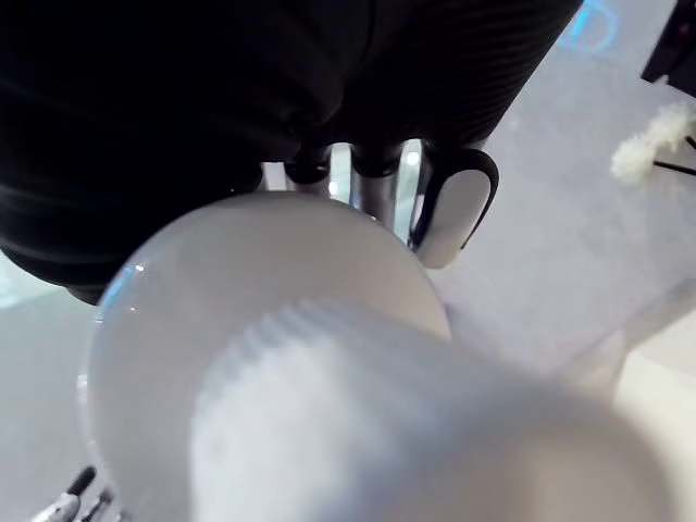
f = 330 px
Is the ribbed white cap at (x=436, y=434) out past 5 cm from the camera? Yes.
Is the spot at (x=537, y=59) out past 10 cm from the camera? No.
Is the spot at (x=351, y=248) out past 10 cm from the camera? No.
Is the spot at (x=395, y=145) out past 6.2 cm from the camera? Yes.
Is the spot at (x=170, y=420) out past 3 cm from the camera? Yes.
